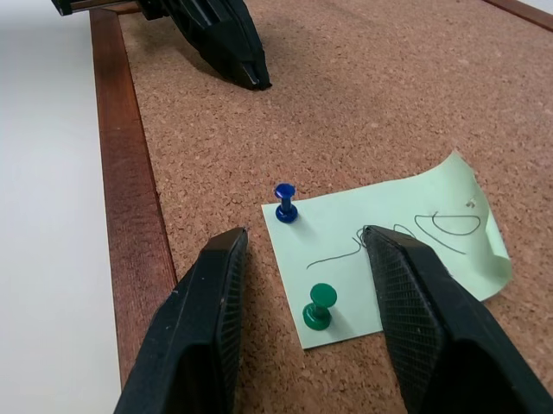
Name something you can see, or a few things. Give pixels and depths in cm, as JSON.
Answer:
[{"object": "green pin", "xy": [319, 307], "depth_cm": 8.6}, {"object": "green note", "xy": [346, 222], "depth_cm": 11.4}, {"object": "blue pin", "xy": [285, 202], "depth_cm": 10.8}]

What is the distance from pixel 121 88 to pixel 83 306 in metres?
0.115

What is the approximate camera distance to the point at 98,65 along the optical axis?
0.612 ft

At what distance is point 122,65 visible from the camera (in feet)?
0.608

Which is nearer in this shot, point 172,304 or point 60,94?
point 172,304

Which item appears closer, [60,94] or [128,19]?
[60,94]

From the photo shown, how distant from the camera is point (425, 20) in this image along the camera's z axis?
0.743 feet

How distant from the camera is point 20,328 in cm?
9.5

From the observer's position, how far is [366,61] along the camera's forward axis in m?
0.189

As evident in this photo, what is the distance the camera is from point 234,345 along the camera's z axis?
81 mm

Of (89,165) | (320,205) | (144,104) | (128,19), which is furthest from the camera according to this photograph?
(128,19)

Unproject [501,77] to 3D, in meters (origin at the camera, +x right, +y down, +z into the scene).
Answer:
(0.122, -0.070, 0.177)

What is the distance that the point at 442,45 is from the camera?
0.202m

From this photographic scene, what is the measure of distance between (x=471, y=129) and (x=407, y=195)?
5.6 centimetres

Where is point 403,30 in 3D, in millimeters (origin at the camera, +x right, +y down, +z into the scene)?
(85, -115, 216)

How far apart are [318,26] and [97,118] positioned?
0.149 m

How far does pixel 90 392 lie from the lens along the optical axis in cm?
8.3
